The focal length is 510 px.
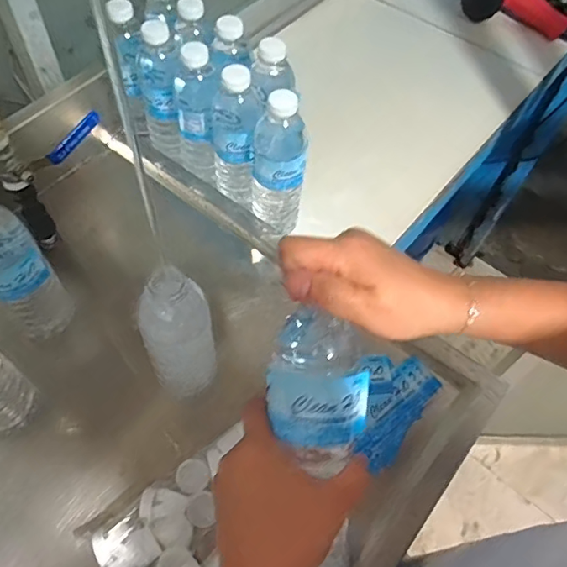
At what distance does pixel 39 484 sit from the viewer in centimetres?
51.7

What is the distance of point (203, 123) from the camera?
62.0 cm

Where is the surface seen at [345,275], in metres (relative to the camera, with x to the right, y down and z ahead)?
(0.039, -0.005, 0.324)

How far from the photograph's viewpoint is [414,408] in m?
0.543

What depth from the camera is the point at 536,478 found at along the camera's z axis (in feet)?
4.480

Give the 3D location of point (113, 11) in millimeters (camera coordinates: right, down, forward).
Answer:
(-199, -318, 604)

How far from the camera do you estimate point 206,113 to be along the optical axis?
613 mm

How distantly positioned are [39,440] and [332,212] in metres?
0.473

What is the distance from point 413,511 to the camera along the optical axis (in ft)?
1.600

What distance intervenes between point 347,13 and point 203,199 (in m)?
0.567

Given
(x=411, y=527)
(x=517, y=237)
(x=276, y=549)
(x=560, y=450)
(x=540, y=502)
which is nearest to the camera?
(x=276, y=549)

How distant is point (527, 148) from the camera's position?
4.258ft

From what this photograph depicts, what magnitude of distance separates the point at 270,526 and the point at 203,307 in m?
0.180

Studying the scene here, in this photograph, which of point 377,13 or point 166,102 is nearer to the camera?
point 166,102

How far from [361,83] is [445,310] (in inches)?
28.58

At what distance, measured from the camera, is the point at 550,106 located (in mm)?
1201

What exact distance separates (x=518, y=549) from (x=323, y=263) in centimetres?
21.5

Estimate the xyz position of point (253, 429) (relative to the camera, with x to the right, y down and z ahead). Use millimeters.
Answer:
(-20, 97, 330)

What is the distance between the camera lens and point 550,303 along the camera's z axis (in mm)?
342

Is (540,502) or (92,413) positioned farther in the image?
(540,502)

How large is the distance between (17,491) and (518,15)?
1.102 meters

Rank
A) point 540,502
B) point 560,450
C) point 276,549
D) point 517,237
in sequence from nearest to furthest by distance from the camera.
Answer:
point 276,549 → point 540,502 → point 560,450 → point 517,237

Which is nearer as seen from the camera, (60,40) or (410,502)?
(410,502)
